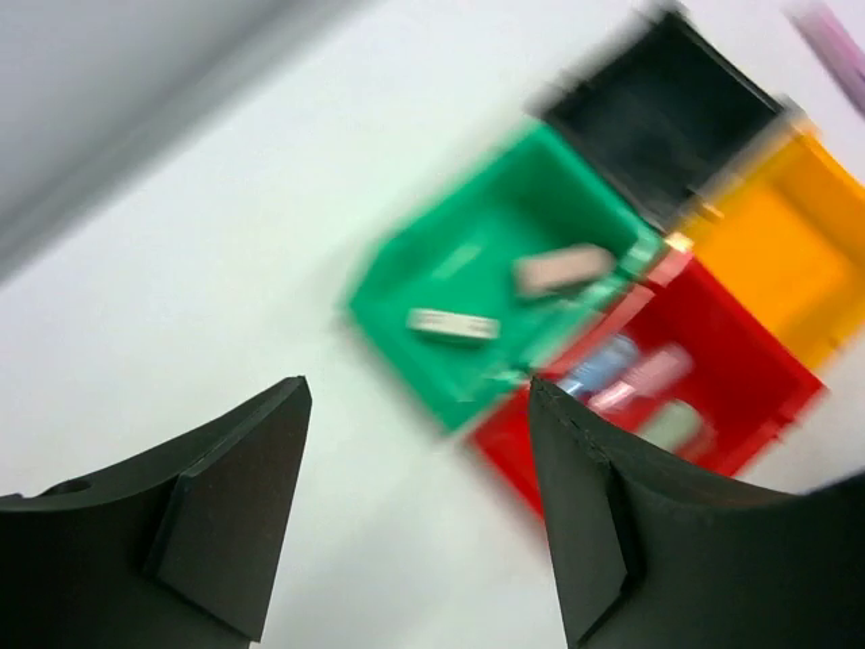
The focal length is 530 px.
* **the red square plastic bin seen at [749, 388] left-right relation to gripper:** right
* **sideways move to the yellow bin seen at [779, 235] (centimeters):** right: 27.7
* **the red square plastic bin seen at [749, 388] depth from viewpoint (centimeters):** 33.7
